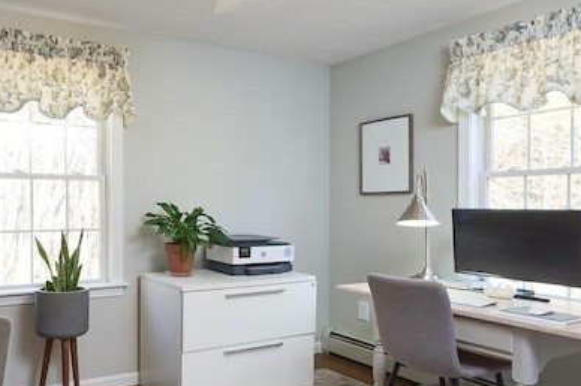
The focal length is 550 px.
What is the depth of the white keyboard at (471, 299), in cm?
266.2
